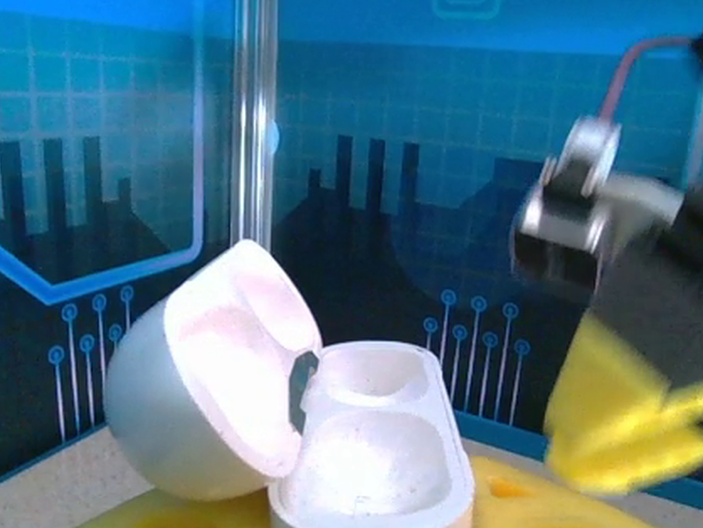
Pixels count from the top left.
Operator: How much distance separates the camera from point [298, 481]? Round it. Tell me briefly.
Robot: In camera coordinates, point [298, 481] has a depth of 7 cm.
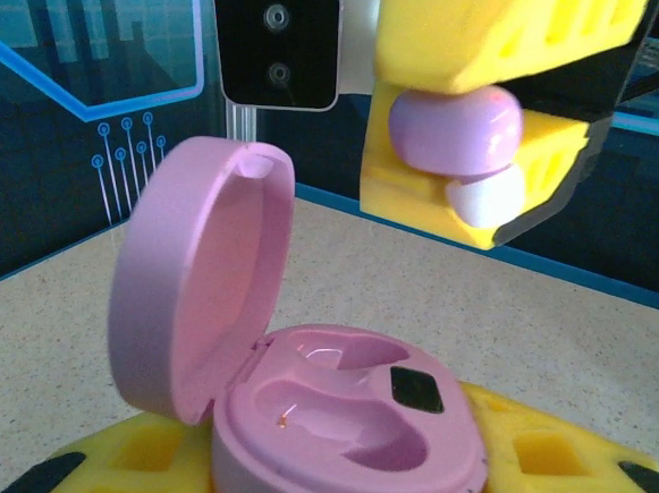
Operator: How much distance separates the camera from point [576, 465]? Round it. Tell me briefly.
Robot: In camera coordinates, point [576, 465] has a depth of 6 cm.
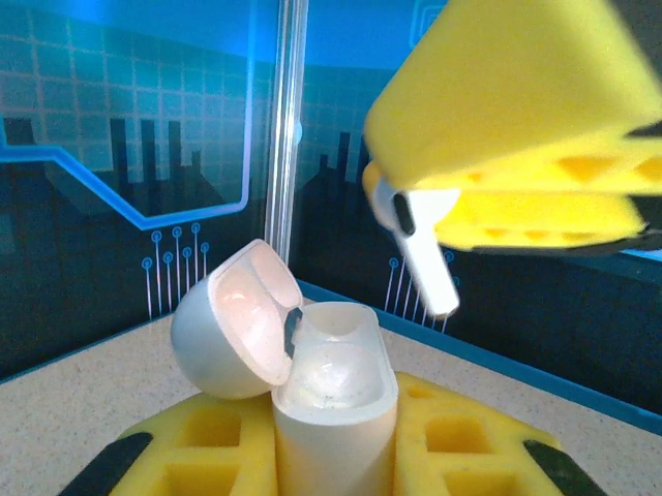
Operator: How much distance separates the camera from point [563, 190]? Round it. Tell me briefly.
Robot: In camera coordinates, point [563, 190] has a depth of 6 cm.
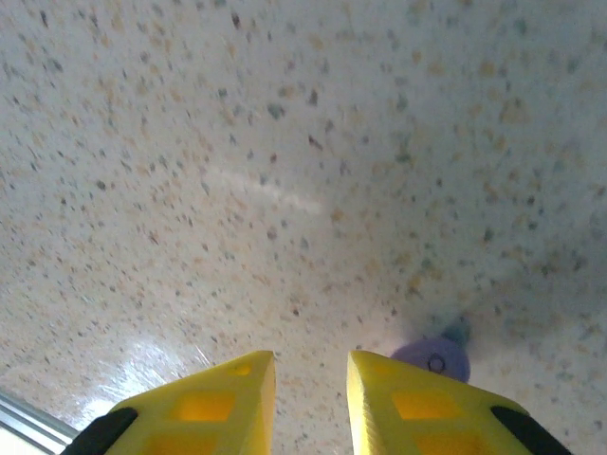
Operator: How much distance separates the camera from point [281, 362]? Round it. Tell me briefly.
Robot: In camera coordinates, point [281, 362] has a depth of 13 cm.
